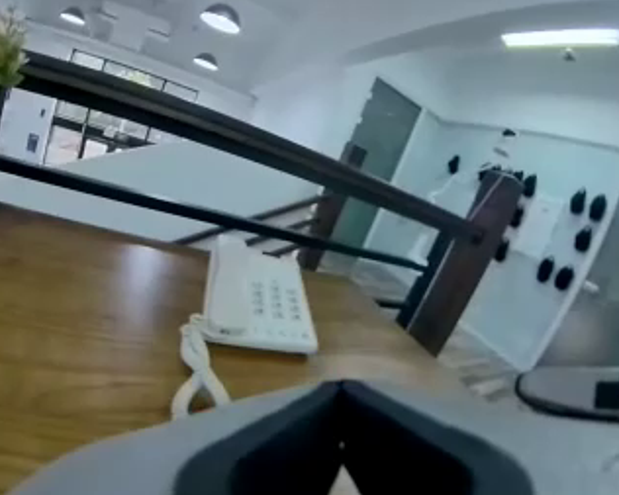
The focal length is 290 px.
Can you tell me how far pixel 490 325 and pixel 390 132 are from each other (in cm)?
327.7

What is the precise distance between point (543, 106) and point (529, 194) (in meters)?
1.28

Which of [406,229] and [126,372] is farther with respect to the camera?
[406,229]

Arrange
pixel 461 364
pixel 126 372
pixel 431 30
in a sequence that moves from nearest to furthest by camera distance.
pixel 126 372, pixel 431 30, pixel 461 364

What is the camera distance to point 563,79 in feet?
9.22

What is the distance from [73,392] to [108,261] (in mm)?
330

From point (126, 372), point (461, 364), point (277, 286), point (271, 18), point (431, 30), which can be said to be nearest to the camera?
point (126, 372)

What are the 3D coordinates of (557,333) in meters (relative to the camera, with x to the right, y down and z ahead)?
(2.924, 1.059, 2.774)

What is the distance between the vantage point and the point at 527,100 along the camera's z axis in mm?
3293

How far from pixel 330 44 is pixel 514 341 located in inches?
179.05

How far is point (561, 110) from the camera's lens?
2887 millimetres

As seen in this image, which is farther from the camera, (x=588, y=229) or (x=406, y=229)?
(x=406, y=229)

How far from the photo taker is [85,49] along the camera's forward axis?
4319mm

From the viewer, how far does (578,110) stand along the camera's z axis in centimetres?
268.3

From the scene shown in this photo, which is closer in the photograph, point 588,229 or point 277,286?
point 277,286

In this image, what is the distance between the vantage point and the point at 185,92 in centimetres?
528.4

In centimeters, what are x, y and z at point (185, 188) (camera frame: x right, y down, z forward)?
(-102.8, -47.9, 232.7)

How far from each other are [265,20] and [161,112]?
4965 mm

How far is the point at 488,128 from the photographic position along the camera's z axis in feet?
12.84

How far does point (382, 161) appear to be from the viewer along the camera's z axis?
454.6 cm

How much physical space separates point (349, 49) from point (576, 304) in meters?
4.00

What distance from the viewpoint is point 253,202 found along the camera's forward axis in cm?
264.8

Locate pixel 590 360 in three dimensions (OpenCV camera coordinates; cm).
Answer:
(314.1, 132.6, 239.2)
